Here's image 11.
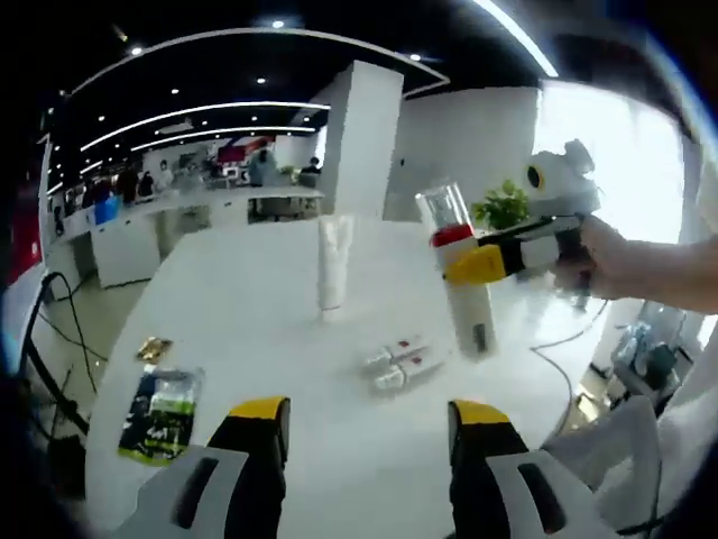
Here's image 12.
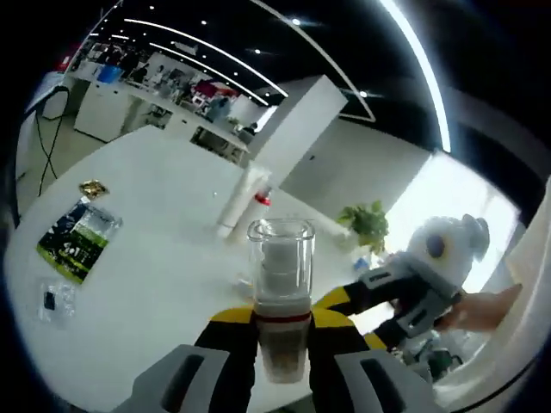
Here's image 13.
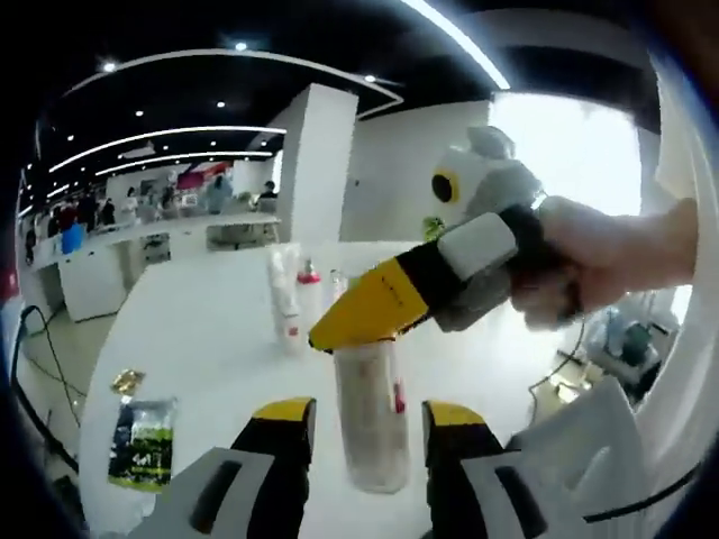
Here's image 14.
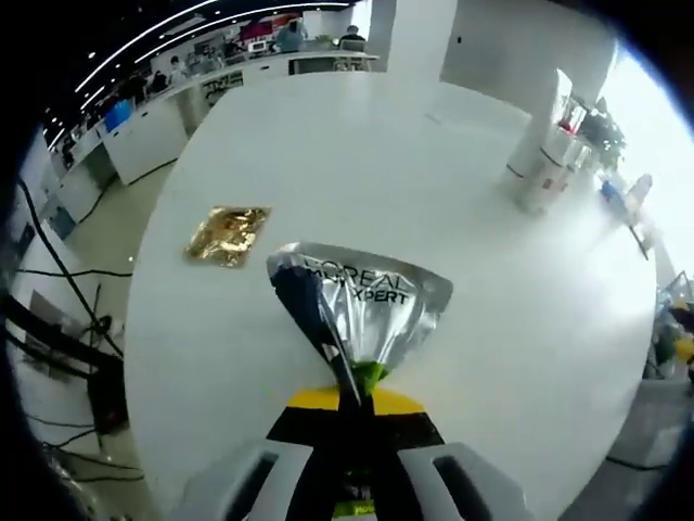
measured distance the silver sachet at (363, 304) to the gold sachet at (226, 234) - 14.2 cm
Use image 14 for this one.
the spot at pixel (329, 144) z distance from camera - 24.8 cm
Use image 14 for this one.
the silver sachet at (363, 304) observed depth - 10.8 cm
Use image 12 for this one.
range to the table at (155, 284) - 20.4 cm
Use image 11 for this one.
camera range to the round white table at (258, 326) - 37.5 cm
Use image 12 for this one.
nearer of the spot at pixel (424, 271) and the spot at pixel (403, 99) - the spot at pixel (424, 271)
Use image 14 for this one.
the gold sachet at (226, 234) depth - 17.1 cm
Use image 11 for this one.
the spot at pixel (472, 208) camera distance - 103.2 cm
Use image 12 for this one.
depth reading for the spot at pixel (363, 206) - 114.2 cm
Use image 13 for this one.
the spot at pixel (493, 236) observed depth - 8.6 cm
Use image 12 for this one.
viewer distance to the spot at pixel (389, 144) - 252.0 cm
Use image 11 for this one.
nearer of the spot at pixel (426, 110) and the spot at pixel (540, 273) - the spot at pixel (540, 273)
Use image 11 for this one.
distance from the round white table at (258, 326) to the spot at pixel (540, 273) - 40.3 cm
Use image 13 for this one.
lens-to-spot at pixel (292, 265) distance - 36.5 cm
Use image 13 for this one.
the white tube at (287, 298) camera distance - 35.3 cm
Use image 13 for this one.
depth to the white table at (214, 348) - 36.0 cm
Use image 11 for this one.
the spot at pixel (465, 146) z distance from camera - 229.4 cm
